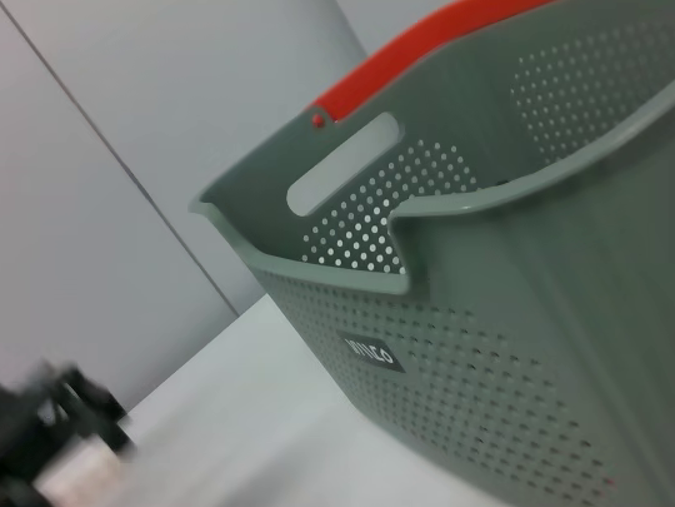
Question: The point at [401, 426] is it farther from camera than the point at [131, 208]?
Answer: no

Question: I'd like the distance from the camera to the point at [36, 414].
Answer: 432mm

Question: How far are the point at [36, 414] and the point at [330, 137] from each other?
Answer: 276mm

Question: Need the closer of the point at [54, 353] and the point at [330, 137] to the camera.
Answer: the point at [330, 137]

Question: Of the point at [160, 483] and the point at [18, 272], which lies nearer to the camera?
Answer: the point at [160, 483]

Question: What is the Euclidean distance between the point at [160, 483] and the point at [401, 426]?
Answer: 289mm

